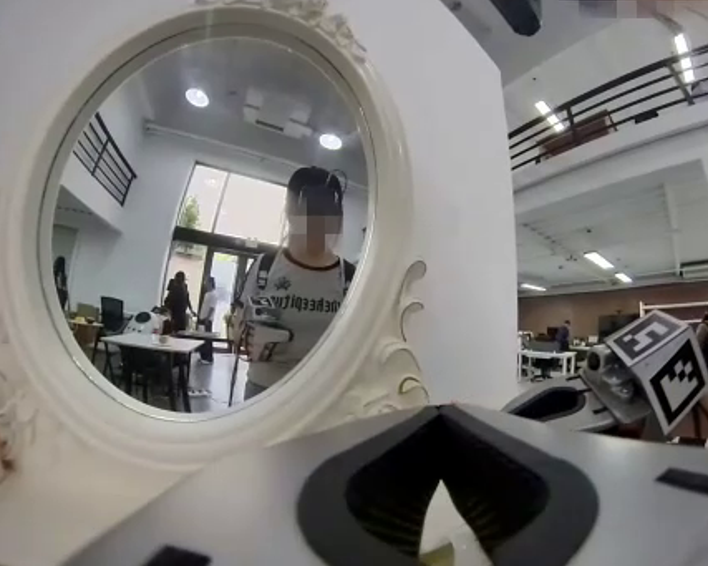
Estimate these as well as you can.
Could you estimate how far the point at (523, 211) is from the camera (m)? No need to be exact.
Somewhere near 2.30 meters.
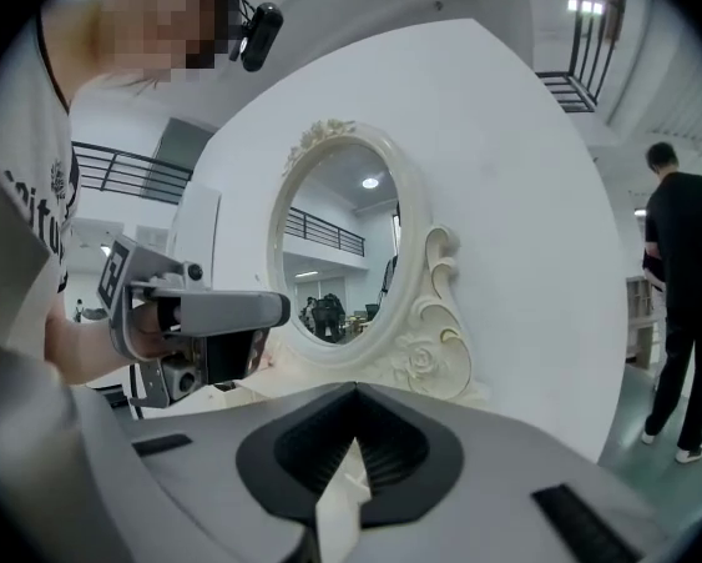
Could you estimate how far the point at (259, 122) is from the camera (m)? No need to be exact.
Somewhere near 0.94 meters.
